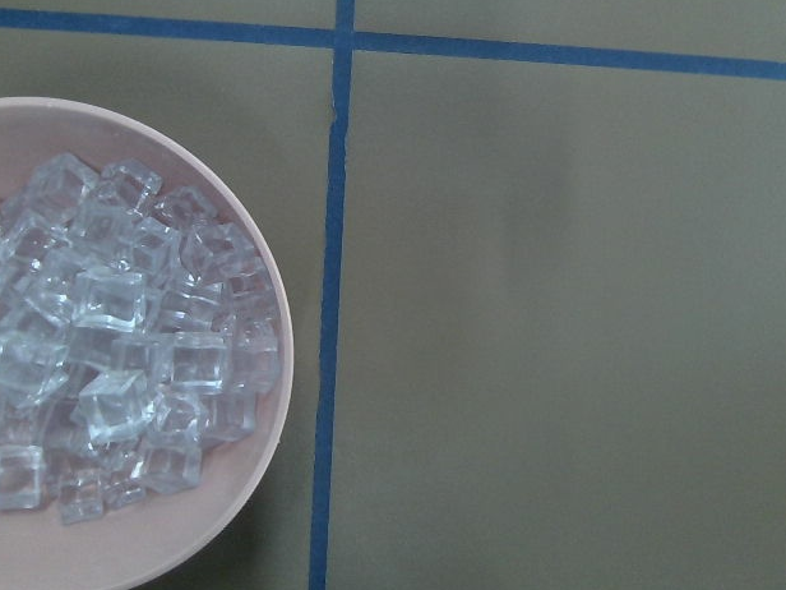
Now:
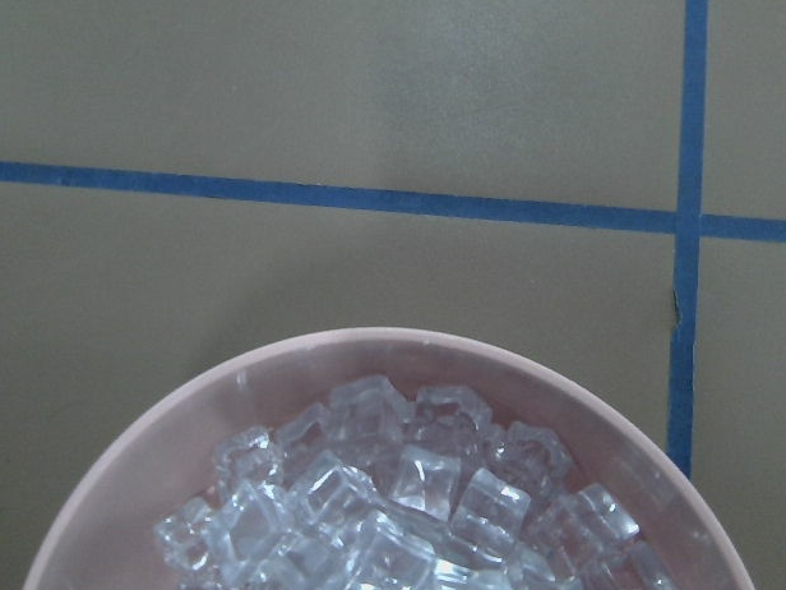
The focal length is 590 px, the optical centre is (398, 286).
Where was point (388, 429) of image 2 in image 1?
[79, 194]
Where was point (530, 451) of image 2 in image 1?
[186, 204]
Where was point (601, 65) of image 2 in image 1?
out of view
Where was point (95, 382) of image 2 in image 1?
out of view
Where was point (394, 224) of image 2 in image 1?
[107, 44]
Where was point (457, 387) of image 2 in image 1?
[125, 158]
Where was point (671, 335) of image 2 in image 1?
[329, 128]
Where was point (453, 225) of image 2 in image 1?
[156, 44]
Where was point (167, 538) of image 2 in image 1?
out of view
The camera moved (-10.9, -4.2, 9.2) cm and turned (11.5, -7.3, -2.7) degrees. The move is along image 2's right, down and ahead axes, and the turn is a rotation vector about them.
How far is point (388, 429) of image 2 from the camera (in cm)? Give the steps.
In image 1: (79, 194)
Lens distortion: small
With the camera's turn undone = (79, 194) rotated by (-11.5, 7.3, 2.7) degrees = (175, 303)
Parallax in x = 175 - 388 = -213 px
Pixels from centre = 175 - 398 = -223 px
Depth = (focal length * move right - pixels from centre * move ahead) / parallax = (590 * (-10.9) - (-223) * 9.2) / (-213) = (-6431 - (-2051.6)) / (-213) = -4379.4 / (-213) = 20.6 cm
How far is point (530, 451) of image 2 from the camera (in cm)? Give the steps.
In image 1: (186, 204)
Lens distortion: small
With the camera's turn undone = (186, 204) rotated by (-11.5, 7.3, 2.7) degrees = (270, 316)
Parallax in x = 270 - 530 = -260 px
Pixels from centre = 270 - 398 = -128 px
Depth = (focal length * move right - pixels from centre * move ahead) / parallax = (590 * (-10.9) - (-128) * 9.2) / (-260) = (-6431 - (-1177.6)) / (-260) = -5253.4 / (-260) = 20.2 cm
